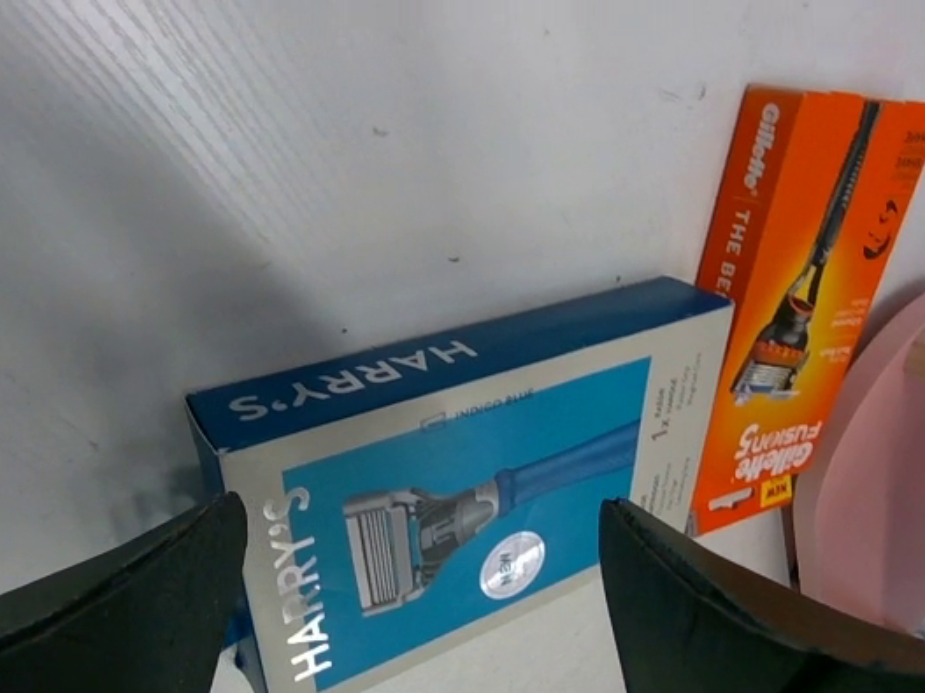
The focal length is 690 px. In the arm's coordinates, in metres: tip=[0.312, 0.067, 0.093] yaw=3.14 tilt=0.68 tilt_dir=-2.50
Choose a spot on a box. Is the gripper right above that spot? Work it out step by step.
Box: at (451, 509)
Going straight down, the gripper lands at: (338, 425)
Error right in the picture: about 0.036 m
Error up in the picture: about -0.042 m
Picture right, in the arm's axes = (cos(yaw), sin(yaw)) = (cos(3.14), sin(3.14)) = (-1.000, 0.002)
Picture up, in the arm's axes = (-sin(yaw), cos(yaw)) = (-0.002, -1.000)
Move = error right * picture right + error up * picture up = 0.036 * (-1.000, 0.002) + (-0.042) * (-0.002, -1.000) = (-0.036, 0.042) m
Target = tip + move = (0.312, 0.067) + (-0.036, 0.042) = (0.276, 0.109) m
Length of the move = sqrt((-0.036)^2 + 0.042^2) = 0.055 m
Lined up (within 0.02 m)? 0.055 >= 0.02, so no
